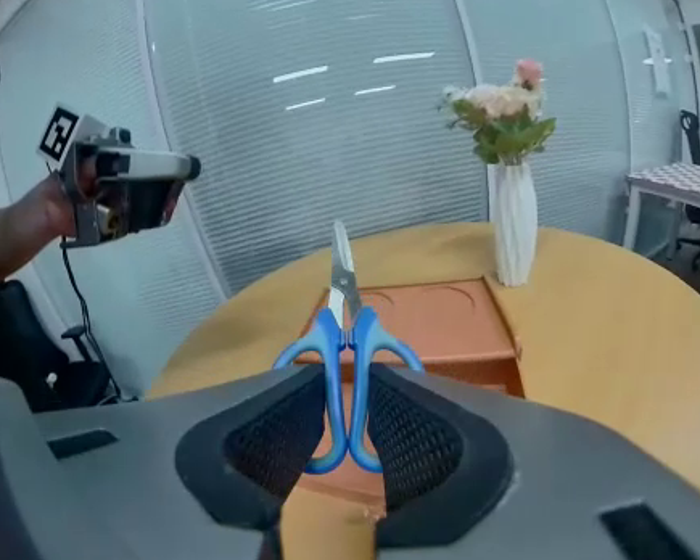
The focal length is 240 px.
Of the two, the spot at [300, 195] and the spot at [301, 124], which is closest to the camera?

spot at [301, 124]

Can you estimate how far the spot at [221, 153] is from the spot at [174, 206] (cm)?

58.3

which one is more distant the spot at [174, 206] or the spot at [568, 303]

spot at [568, 303]

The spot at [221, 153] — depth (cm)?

67.7

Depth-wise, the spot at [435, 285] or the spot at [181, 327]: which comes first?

spot at [435, 285]

